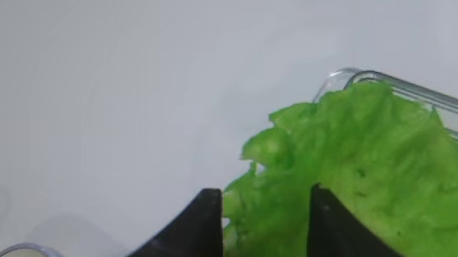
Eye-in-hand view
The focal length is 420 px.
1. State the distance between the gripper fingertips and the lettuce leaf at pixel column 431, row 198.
about 75 mm
